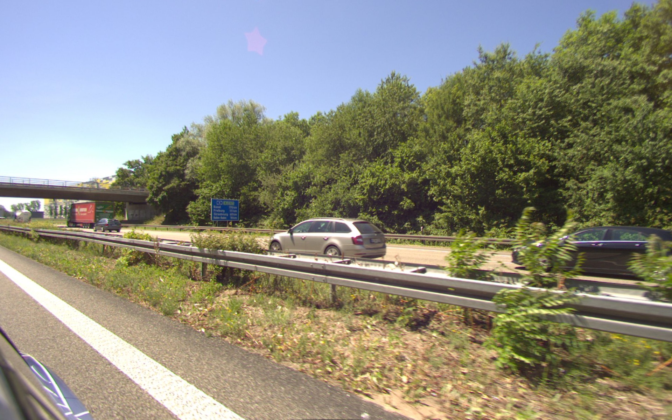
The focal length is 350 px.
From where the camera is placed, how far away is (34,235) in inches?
757

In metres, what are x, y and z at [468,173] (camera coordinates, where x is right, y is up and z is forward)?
(10.13, 2.54, 25.62)

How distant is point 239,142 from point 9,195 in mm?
39687

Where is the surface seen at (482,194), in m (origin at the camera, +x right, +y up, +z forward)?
(10.74, 0.98, 24.68)

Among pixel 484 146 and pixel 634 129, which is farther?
pixel 484 146

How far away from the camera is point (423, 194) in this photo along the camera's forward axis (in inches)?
1153

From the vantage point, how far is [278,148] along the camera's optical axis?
4600cm

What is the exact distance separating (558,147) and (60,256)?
27.9 metres

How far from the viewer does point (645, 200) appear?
766 inches

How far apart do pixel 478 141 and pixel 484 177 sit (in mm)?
3937

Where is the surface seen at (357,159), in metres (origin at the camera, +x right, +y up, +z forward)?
(2.81, 5.05, 37.07)

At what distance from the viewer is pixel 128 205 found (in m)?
78.0

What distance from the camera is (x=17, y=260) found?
1172 cm

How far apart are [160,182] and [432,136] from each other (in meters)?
50.7

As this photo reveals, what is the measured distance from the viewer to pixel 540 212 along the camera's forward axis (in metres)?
24.2

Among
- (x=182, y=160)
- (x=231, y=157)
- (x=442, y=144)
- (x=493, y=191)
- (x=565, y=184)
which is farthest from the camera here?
(x=182, y=160)

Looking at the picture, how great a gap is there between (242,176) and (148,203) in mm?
24755

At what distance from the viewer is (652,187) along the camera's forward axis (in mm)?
18886

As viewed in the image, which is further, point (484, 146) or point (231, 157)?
point (231, 157)

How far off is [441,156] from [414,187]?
126 inches

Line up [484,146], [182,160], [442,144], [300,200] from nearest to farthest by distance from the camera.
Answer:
1. [484,146]
2. [442,144]
3. [300,200]
4. [182,160]

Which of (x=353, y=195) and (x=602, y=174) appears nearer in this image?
(x=602, y=174)

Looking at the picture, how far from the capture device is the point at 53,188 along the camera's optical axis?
60.4 m
